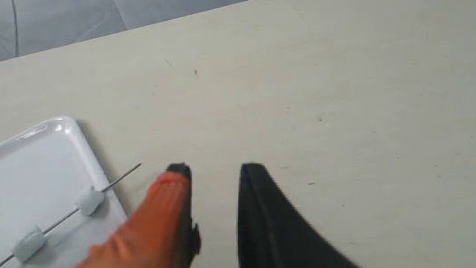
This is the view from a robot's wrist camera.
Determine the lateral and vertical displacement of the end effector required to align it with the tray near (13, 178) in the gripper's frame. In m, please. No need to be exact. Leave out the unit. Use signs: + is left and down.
[0.20, 0.18]
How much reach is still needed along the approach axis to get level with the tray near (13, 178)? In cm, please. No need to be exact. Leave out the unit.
29
